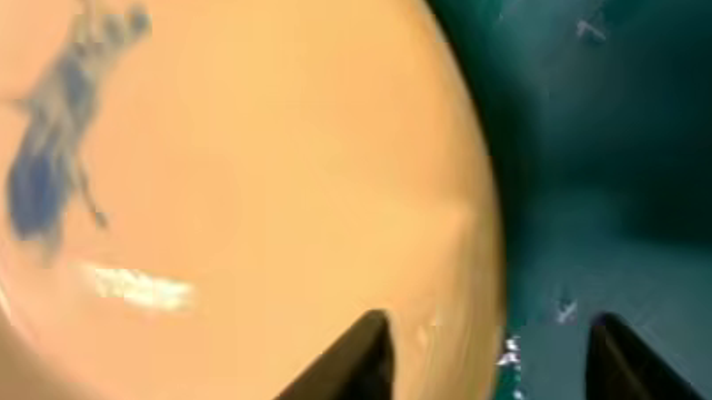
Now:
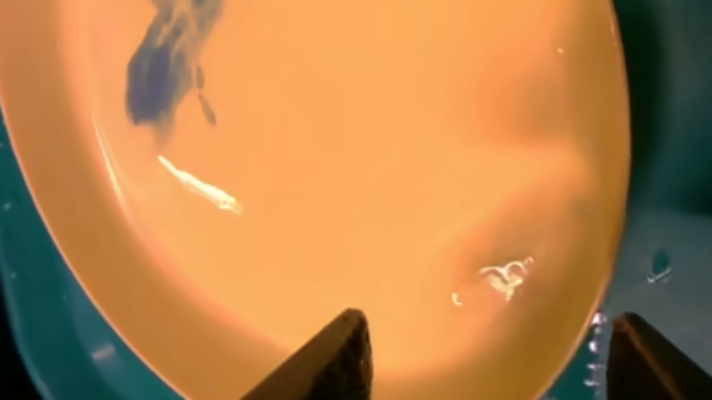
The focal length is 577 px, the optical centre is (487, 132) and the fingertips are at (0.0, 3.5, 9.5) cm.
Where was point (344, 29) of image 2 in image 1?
[223, 111]
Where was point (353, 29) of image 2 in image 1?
[232, 110]
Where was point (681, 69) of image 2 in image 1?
[549, 106]
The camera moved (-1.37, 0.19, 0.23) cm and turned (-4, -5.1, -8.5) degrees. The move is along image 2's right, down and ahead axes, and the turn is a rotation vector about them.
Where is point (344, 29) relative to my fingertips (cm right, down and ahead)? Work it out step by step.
In image 1: (223, 111)
Lens distortion: small
Corrected for the turn = (223, 111) rotated by (4, 5.1, 8.5) degrees = (290, 38)
Shift in x = 290 - 344 = -54 px
Pixels from centre = 290 - 487 = -197 px
Depth = (focal length * move right - pixels from centre * move ahead) / shift = (577 * (-1.37) - (-197) * 0.23) / (-54) = (-790.49 - (-45.31)) / (-54) = -745.18 / (-54) = 13.8 cm
Right of the camera = (x - centre x) * depth / focal length = (344 - 487) * 13.8 / 577 = -3.4 cm
Down from the camera = (y - centre y) * depth / focal length = (29 - 132) * 13.8 / 577 = -2.5 cm
Offset = (right, down, depth) - fingertips = (-3.4, -2.5, 13.8) - (0.0, 3.5, 9.5) = (-3.4, -6.0, 4.3) cm
If I closed now, would that point be between the fingertips? no
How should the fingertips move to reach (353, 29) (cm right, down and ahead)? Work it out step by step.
In image 1: (232, 110)
Lens distortion: small
Corrected for the turn = (232, 110) rotated by (4, 5.1, 8.5) degrees = (298, 38)
Shift in x = 298 - 353 = -55 px
Pixels from centre = 298 - 487 = -189 px
Depth = (focal length * move right - pixels from centre * move ahead) / shift = (577 * (-1.37) - (-189) * 0.23) / (-55) = (-790.49 - (-43.47)) / (-55) = -747.02 / (-55) = 13.6 cm
Right of the camera = (x - centre x) * depth / focal length = (353 - 487) * 13.6 / 577 = -3.2 cm
Down from the camera = (y - centre y) * depth / focal length = (29 - 132) * 13.6 / 577 = -2.4 cm
Offset = (right, down, depth) - fingertips = (-3.2, -2.4, 13.6) - (0.0, 3.5, 9.5) = (-3.2, -5.9, 4.1) cm
If I closed now, would that point be between the fingertips? no
